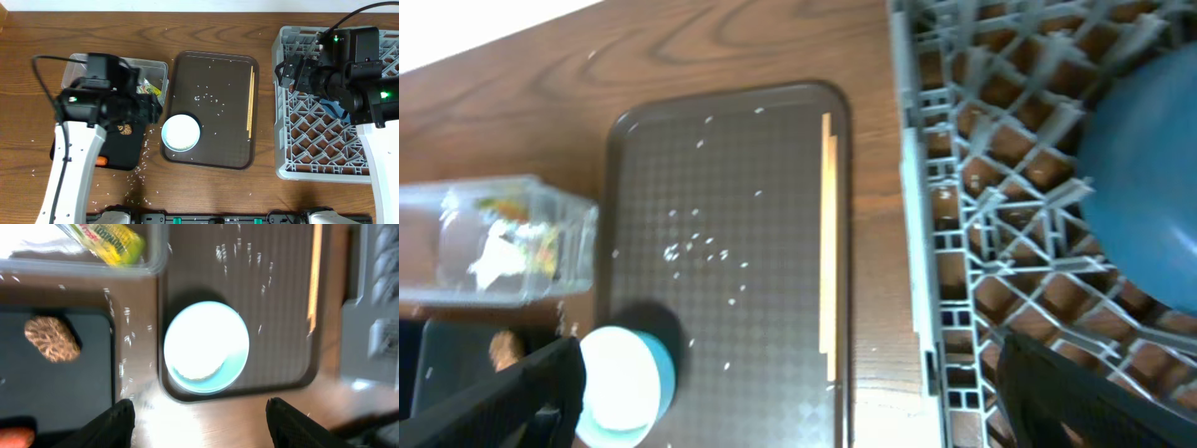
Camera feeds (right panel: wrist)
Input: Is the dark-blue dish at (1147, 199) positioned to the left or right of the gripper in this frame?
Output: Going by the photo, right.
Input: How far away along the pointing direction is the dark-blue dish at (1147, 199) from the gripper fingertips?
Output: I'd say 161 millimeters.
